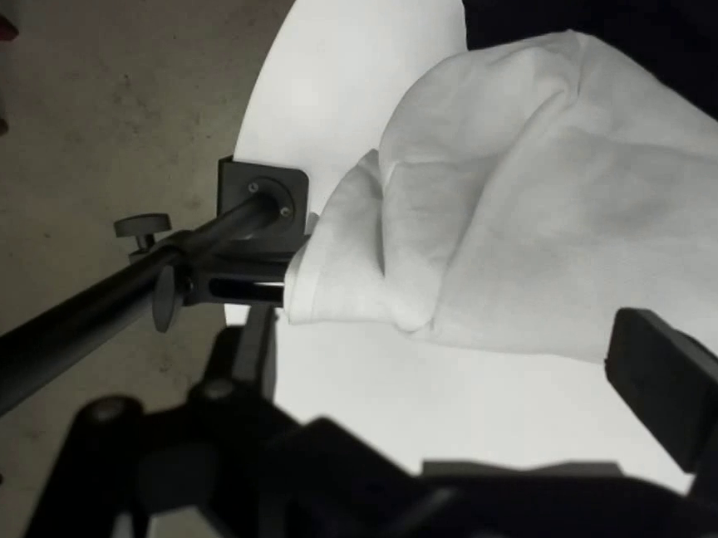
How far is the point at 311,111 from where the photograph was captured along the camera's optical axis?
556mm

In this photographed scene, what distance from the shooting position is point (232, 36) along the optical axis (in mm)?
1344

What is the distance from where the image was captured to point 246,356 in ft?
0.428

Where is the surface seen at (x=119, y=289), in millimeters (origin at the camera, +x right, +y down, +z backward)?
(-131, 11, -326)

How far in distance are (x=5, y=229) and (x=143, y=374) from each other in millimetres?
543

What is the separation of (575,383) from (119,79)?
128.1 cm

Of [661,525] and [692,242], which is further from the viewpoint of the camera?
[692,242]

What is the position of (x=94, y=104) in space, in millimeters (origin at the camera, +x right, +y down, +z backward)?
(-651, -406, -1462)

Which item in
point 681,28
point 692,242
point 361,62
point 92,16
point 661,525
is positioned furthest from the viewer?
point 92,16

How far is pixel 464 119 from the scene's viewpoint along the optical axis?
14.10 inches

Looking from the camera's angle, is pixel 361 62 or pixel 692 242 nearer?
pixel 692 242

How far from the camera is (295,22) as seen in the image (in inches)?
21.12

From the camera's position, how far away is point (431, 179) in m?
0.345

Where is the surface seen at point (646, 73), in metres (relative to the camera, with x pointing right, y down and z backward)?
(0.154, -0.106, -0.336)

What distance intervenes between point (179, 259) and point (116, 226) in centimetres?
8.4

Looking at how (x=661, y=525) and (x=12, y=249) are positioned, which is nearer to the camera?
(x=661, y=525)

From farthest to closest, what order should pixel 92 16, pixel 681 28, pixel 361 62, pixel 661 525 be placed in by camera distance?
1. pixel 92 16
2. pixel 361 62
3. pixel 681 28
4. pixel 661 525

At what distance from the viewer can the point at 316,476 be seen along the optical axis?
0.289 ft

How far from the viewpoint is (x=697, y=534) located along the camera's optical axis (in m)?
0.078

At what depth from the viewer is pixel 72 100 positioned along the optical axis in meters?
1.470

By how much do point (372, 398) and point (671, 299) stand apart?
0.391 metres

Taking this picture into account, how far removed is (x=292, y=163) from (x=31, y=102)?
4.057 ft

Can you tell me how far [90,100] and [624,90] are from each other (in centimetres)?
142.8
